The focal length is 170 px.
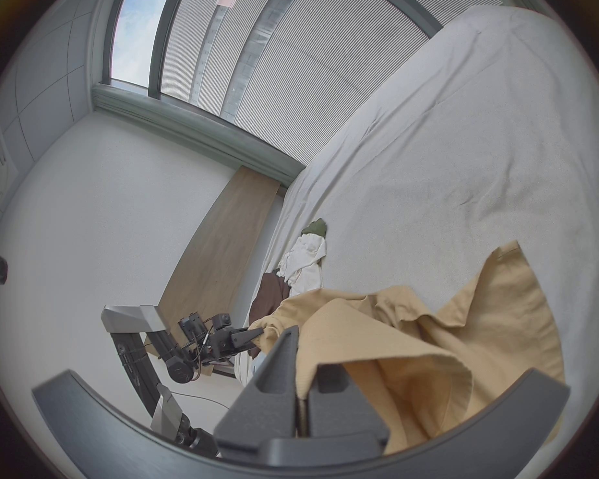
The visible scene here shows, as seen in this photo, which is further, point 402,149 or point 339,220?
point 339,220

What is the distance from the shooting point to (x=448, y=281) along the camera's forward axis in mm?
174

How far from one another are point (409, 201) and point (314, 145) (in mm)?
1147

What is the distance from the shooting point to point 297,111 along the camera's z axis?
103.1cm

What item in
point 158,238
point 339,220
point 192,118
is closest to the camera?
point 339,220

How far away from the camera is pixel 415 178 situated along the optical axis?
289mm

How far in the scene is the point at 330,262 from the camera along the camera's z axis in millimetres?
447

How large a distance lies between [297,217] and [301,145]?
749 mm

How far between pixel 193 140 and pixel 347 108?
48.88 inches

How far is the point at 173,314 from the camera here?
72.0cm

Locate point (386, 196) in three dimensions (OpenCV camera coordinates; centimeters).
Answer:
(20.0, -10.0, 35.2)

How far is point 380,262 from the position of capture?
300 millimetres

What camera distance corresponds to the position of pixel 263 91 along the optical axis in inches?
37.20

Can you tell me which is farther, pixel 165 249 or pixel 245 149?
pixel 245 149

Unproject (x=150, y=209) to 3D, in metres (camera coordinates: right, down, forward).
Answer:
(-1.011, -0.207, 0.898)

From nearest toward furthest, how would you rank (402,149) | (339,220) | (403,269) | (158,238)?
1. (403,269)
2. (402,149)
3. (339,220)
4. (158,238)

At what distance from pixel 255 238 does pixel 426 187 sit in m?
1.031

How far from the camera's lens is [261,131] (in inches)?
47.47

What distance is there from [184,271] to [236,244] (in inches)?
14.17

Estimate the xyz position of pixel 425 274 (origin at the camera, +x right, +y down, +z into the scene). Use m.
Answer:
(0.187, 0.052, 0.211)

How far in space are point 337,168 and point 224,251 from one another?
805 mm

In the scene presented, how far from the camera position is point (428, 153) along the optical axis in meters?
0.274
